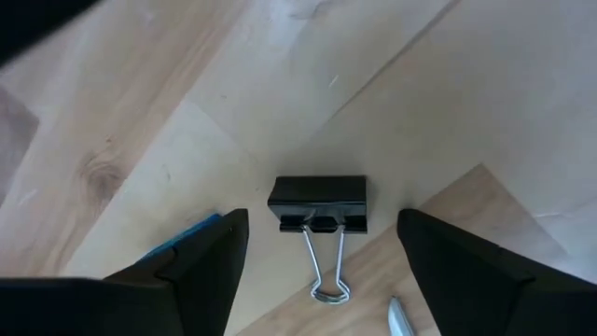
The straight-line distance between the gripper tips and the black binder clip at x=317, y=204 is 0.022 metres.
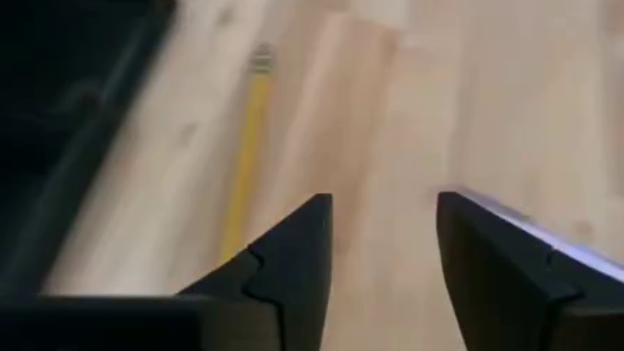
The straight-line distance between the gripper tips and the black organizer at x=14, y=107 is 0.199 metres.
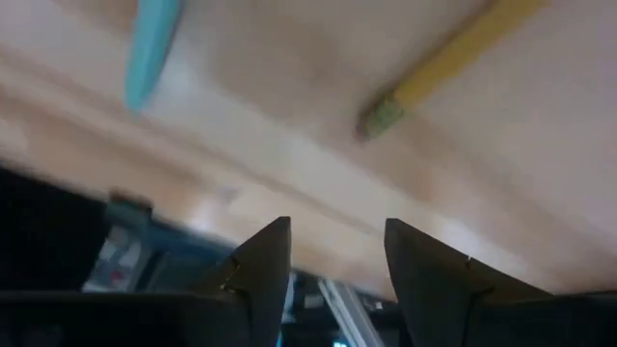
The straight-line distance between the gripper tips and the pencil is 0.061 metres.
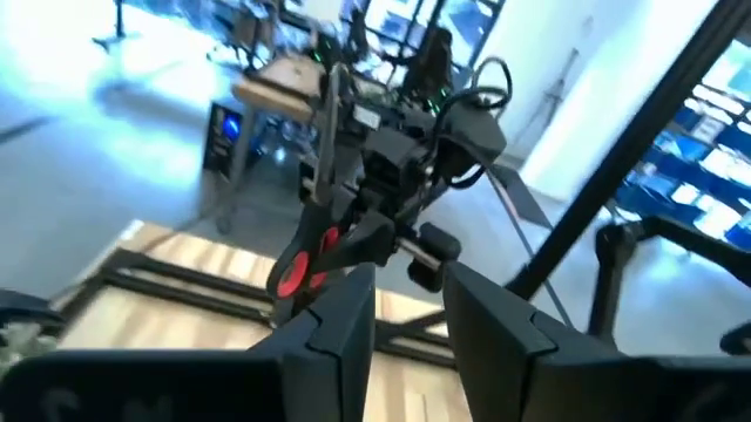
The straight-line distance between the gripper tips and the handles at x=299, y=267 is 0.231 metres.
